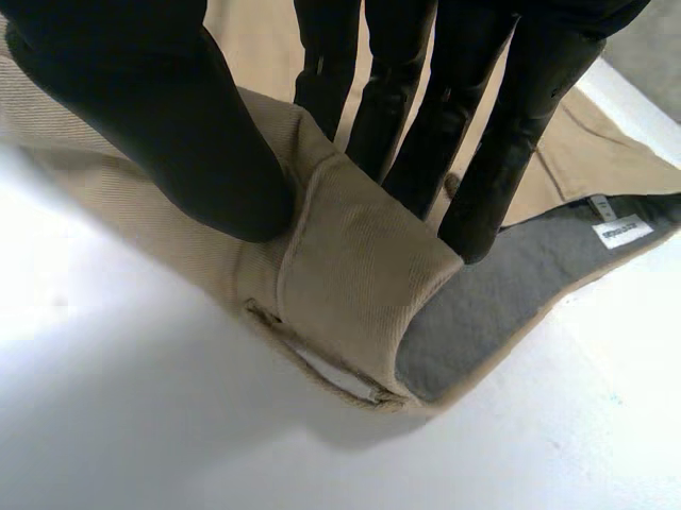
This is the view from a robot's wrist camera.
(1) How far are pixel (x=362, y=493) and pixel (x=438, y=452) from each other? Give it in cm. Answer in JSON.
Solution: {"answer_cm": 2.9}
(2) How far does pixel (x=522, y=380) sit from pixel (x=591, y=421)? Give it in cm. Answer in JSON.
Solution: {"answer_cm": 3.3}
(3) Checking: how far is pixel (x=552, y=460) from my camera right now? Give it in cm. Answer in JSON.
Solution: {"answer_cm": 14.5}
